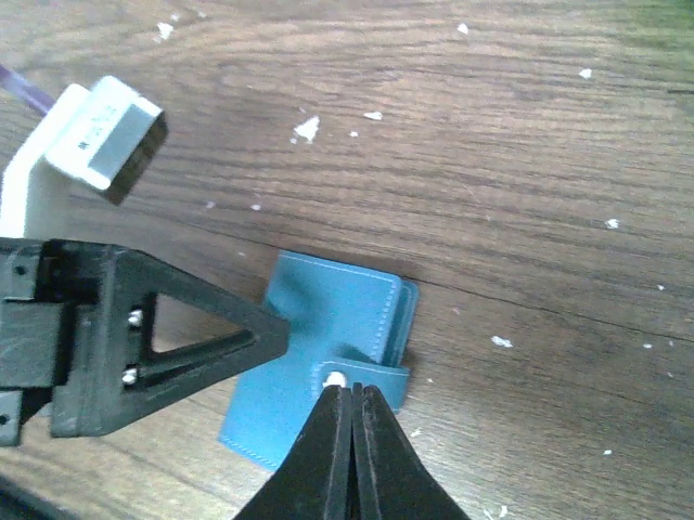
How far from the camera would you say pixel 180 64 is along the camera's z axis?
311mm

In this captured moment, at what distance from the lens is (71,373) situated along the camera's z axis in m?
0.141

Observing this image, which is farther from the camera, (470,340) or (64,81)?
(64,81)

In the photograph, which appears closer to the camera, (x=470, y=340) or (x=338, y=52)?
(x=470, y=340)

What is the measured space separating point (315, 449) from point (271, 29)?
30.2 cm

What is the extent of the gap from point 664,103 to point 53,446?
39.2 cm

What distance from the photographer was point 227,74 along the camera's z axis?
0.296 meters

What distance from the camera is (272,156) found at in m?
0.266

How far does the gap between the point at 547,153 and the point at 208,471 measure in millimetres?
246

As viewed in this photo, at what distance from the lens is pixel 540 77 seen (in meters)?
0.231

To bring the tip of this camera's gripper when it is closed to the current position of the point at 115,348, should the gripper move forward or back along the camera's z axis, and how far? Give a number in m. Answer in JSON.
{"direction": "forward", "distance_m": 0.050}

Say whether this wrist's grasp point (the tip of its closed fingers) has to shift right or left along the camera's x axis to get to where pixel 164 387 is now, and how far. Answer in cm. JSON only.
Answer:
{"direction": "left", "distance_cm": 6.9}

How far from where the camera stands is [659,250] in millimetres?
193

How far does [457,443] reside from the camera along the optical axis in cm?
19.6

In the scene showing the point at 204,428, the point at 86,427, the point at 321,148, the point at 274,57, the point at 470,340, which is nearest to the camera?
the point at 86,427

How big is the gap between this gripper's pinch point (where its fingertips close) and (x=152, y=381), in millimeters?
99

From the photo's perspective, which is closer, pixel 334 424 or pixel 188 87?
pixel 334 424

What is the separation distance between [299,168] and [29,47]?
303 millimetres

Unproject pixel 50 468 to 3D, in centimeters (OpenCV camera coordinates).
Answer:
(-17.8, 12.6, 25.3)

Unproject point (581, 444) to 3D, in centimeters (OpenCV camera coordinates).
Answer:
(10.3, 8.1, 18.2)

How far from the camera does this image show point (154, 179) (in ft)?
0.946

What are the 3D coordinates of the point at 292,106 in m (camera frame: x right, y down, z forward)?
(-0.034, -0.099, 0.272)

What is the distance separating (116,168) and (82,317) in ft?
0.186

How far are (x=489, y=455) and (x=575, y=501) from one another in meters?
0.037

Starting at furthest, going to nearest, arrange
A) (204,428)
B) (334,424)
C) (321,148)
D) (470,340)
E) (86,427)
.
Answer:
(321,148)
(204,428)
(470,340)
(86,427)
(334,424)

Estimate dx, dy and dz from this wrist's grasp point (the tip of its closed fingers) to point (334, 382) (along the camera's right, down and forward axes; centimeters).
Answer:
(-0.6, 2.2, 9.9)

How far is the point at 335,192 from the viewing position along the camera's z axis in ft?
0.812
